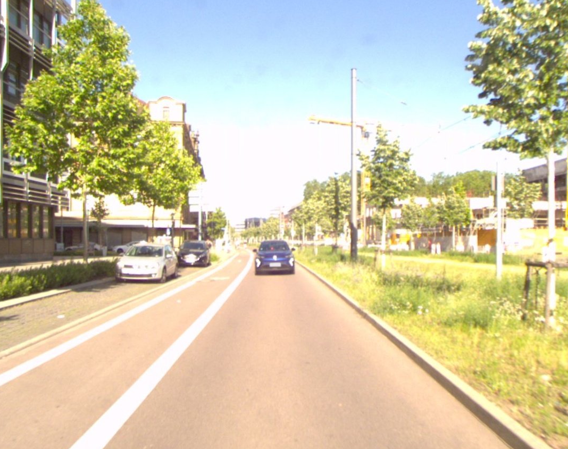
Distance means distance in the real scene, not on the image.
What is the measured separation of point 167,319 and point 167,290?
246 inches

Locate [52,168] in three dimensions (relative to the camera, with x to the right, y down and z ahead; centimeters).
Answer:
(-858, -205, 1802)

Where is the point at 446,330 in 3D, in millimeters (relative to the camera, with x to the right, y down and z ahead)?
(2541, 1660, 7526)

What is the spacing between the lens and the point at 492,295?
434 inches

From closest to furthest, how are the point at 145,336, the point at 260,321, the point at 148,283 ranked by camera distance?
the point at 145,336 → the point at 260,321 → the point at 148,283

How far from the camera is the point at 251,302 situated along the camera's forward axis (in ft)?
41.5

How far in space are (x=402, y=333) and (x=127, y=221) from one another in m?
56.2

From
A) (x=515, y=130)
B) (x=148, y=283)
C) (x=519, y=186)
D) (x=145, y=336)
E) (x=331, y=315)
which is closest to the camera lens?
(x=515, y=130)

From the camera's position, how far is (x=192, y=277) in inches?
864

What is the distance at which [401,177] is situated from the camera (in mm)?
18321

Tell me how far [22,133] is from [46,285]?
5.48 meters

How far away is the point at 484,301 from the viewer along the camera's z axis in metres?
9.47

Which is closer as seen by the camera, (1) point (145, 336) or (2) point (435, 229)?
(1) point (145, 336)

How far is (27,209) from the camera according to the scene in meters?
32.3

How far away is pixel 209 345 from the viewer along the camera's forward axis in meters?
7.70

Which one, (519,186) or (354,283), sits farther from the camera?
(519,186)

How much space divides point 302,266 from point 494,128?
21.1m

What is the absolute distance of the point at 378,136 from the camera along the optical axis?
18.6 m

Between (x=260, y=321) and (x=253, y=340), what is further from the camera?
(x=260, y=321)

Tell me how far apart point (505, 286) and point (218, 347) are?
7.41 meters

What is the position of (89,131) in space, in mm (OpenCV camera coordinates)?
(-7010, -3342, 17545)

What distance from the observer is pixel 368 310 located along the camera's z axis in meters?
10.0

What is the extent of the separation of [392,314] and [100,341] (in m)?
5.09
